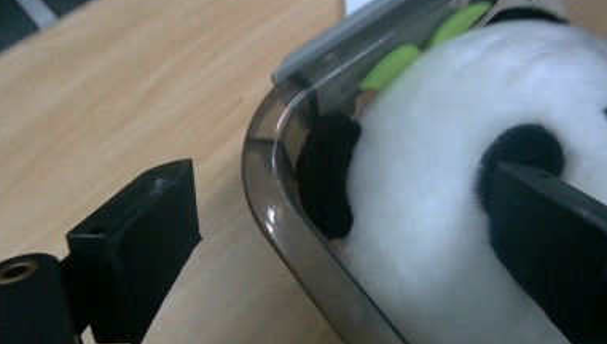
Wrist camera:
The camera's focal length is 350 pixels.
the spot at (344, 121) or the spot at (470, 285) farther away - The spot at (344, 121)
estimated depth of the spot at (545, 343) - 7.2 cm
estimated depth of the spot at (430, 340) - 8.7 cm
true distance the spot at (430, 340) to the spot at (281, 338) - 12.2 cm
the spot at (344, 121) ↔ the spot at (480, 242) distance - 5.3 cm
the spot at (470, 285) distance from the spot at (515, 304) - 1.0 cm
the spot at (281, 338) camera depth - 19.0 cm
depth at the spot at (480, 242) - 7.9 cm
